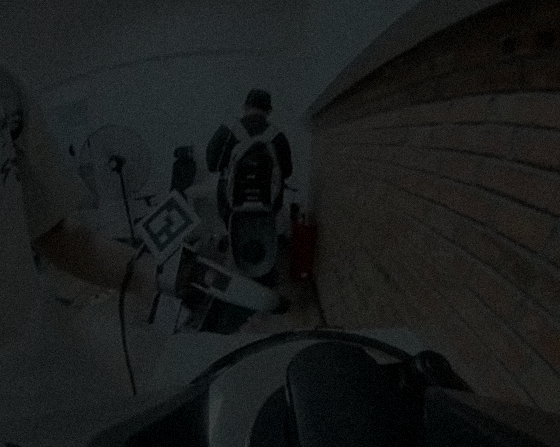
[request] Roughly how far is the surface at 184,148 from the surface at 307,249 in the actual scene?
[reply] Taking depth into account, the surface at 184,148 and the surface at 307,249 are 1.77 meters apart.
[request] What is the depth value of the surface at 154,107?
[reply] The distance between the lens and the surface at 154,107 is 2.55 meters.
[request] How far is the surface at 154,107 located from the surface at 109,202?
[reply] Going straight from the surface at 154,107 to the surface at 109,202 covers 1.31 meters.
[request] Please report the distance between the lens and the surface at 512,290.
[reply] The depth at the surface at 512,290 is 0.25 meters.
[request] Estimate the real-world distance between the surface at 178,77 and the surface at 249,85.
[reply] The actual distance between the surface at 178,77 and the surface at 249,85 is close to 0.79 meters.
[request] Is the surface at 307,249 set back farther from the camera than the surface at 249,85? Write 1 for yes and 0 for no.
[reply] 0
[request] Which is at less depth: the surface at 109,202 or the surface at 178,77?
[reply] Out of the surface at 109,202 and the surface at 178,77, closest to the camera is the surface at 178,77.
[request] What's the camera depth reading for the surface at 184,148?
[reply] Looking through the camera, the surface at 184,148 is about 2.63 meters away.
